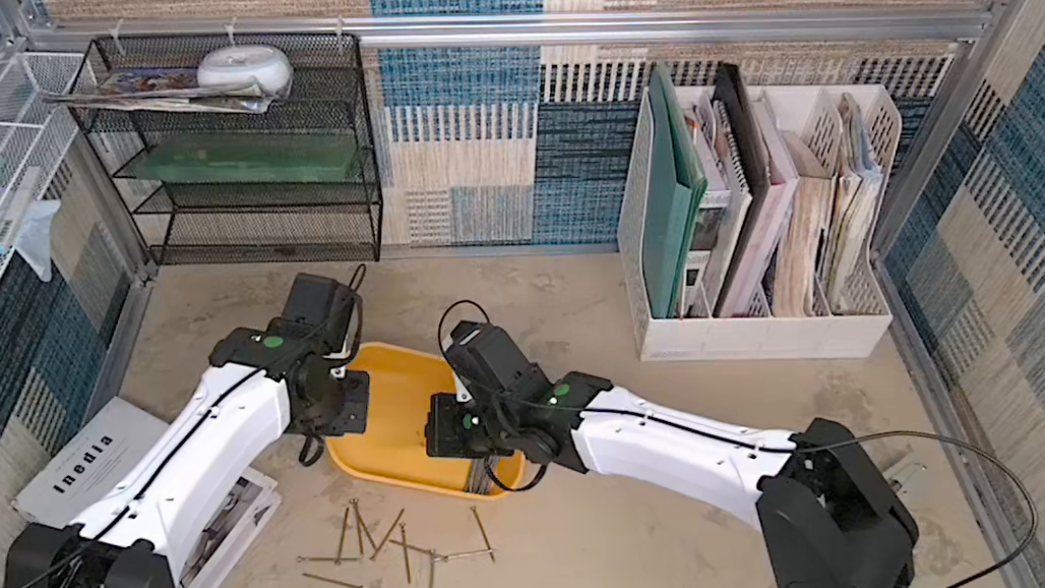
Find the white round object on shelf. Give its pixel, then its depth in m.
(266, 68), 0.901 m
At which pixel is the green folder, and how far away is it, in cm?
(671, 181), 86.6 cm
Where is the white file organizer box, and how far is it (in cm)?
(751, 215), 90.1 cm
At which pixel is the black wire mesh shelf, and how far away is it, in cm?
(220, 148), 109.5 cm
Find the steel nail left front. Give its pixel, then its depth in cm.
(320, 577), 90.0 cm
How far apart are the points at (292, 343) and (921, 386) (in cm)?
90.3
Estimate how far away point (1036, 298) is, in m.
0.92
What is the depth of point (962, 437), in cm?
105.9
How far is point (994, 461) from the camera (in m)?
1.01
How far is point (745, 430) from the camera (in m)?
0.57
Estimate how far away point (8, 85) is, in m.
0.89
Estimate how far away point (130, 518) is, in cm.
47.1
